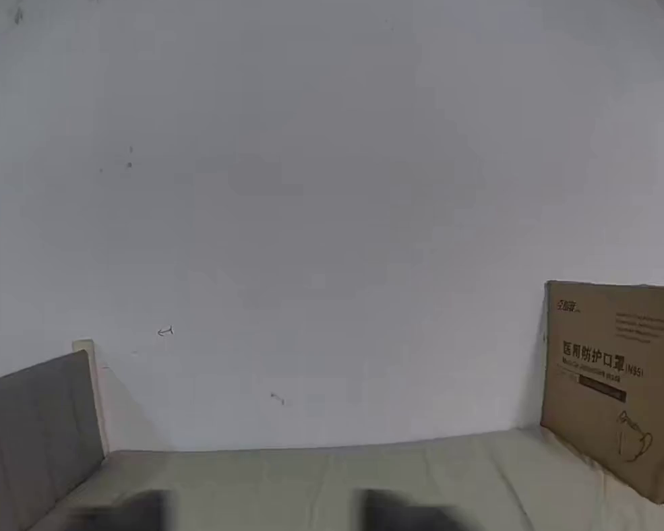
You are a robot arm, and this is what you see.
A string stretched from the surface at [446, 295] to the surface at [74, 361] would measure one thousand one hundred twenty-two millimetres.
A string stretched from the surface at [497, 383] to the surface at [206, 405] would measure nine hundred forty-one millimetres.
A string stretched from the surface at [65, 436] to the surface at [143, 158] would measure eight hundred sixty millimetres.
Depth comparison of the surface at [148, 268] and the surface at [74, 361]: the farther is the surface at [148, 268].
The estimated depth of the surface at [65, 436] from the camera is seven hundred fifty-seven millimetres.
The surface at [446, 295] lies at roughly one thousand one hundred fifty-eight millimetres from the camera.
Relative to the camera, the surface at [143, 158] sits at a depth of one thousand seventy-nine millimetres.
